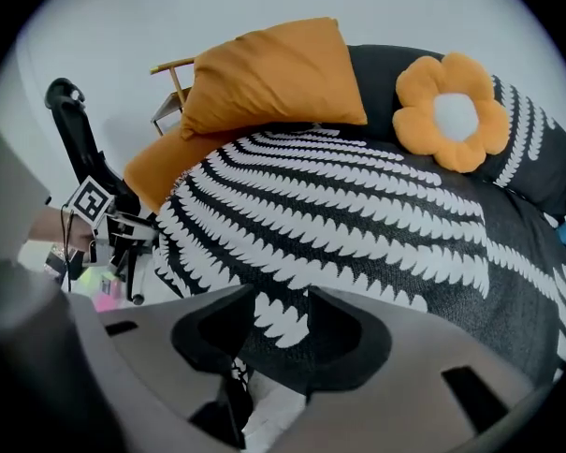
Query: how about the surface at (283,288), is it farther than 4 inches from the camera
Result: yes
Query: Tell me if the surface at (157,210) is nearer to the camera than 6 inches.
Result: no
Query: Assess if the surface at (391,149) is at a larger distance from the camera than the surface at (384,270).
Result: yes
Query: Less than 8 inches between the lens and the surface at (318,252)?
Result: yes
Query: closer to camera: the surface at (399,157) or the surface at (373,241)?
Result: surface at (373,241)
Query: Checking: how far is the surface at (318,252) from the surface at (283,288) in inches? Digits only.
Result: 2.2
